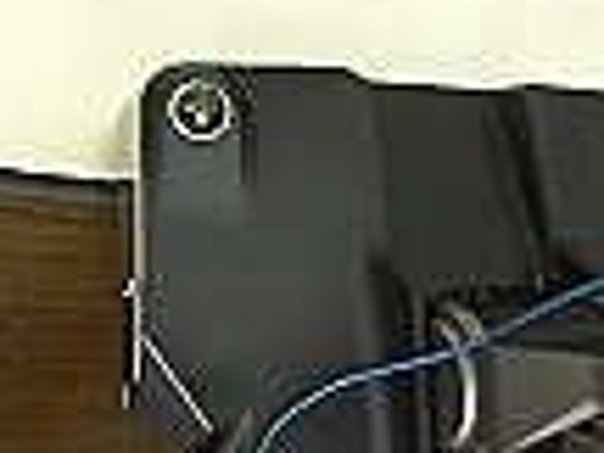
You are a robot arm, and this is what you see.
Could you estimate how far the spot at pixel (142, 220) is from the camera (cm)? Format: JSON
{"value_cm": 43}
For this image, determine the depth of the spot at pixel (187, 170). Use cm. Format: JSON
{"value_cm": 44}
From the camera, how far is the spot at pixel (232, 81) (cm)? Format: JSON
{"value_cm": 47}
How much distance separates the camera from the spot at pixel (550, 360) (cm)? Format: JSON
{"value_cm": 33}
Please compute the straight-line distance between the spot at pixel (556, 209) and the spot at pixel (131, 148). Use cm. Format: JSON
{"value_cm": 44}
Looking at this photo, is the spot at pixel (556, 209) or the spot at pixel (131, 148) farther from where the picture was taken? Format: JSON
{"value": "spot at pixel (556, 209)"}
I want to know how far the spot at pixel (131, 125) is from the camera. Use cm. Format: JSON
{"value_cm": 46}
